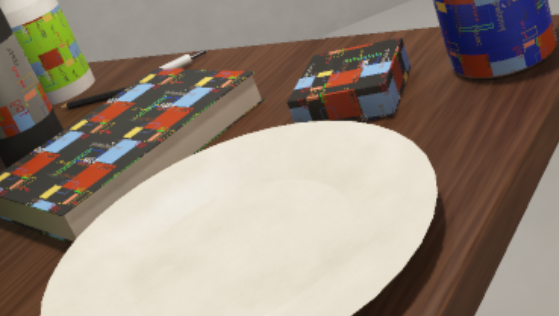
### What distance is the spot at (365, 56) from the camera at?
approx. 58.8 centimetres

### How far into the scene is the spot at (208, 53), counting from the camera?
approx. 80.8 centimetres

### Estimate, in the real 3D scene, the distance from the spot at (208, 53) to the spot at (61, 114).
approx. 16.3 centimetres

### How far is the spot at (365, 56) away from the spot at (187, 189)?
approx. 16.8 centimetres

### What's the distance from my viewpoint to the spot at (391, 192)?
approx. 44.7 centimetres

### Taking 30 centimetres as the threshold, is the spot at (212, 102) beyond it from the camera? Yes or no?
yes

